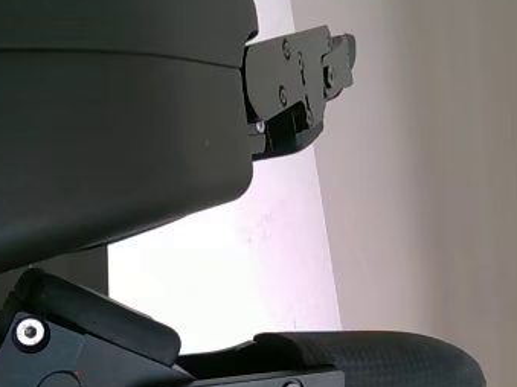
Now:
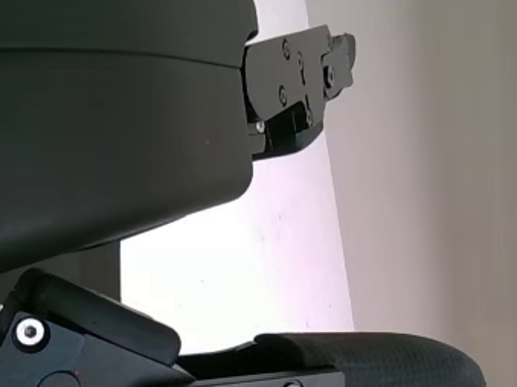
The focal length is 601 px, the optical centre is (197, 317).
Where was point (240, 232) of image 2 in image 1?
[227, 234]
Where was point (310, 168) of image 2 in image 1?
[297, 169]
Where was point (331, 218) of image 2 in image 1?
[318, 218]
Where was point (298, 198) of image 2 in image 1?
[285, 199]
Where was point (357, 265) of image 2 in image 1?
[344, 265]
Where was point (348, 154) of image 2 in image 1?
[334, 154]
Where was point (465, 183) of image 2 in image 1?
[451, 183]
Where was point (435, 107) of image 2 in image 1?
[420, 107]
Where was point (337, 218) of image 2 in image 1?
[324, 218]
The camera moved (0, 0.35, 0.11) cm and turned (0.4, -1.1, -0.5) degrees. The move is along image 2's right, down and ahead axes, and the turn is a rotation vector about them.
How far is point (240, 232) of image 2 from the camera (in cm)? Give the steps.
Match in image 1: (227, 234)
Lens distortion: small
Corrected for the turn = (227, 234) rotated by (-0.4, 1.1, 0.5) degrees = (239, 238)
Parallax in y = 238 − 232 = 6 px, too small to triangulate
Estimated depth ≈ 33.3 cm
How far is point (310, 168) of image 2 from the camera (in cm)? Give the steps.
Match in image 1: (297, 169)
Lens distortion: small
Corrected for the turn = (297, 169) rotated by (-0.4, 1.1, 0.5) degrees = (310, 174)
Parallax in y = 174 − 168 = 6 px, too small to triangulate
Estimated depth ≈ 42.0 cm
